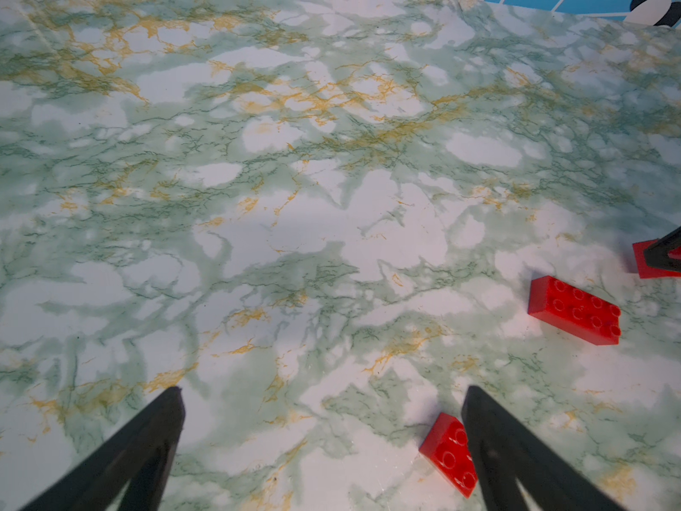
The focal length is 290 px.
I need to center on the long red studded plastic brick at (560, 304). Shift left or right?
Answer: Right.
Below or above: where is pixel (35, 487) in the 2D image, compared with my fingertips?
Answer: Below.
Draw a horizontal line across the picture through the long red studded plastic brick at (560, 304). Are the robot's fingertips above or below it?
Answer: Below.
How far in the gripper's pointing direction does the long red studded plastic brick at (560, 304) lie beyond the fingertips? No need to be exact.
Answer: 5 in.
